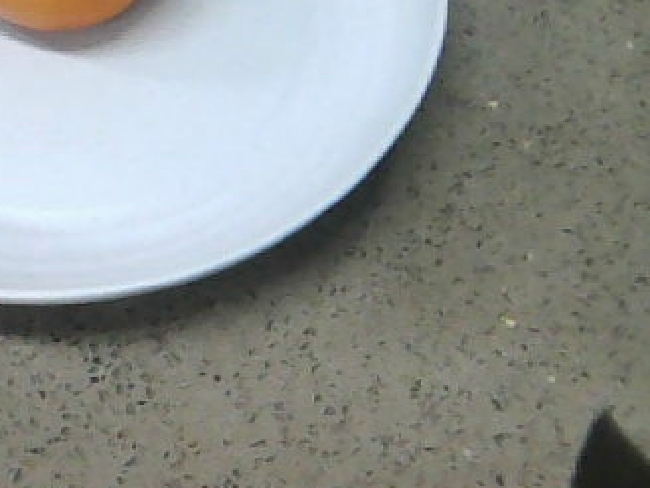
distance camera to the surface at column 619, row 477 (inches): 4.3
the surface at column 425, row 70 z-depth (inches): 10.6
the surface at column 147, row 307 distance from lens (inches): 10.1
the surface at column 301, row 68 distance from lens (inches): 11.8
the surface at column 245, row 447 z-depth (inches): 9.5
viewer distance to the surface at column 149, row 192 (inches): 10.7
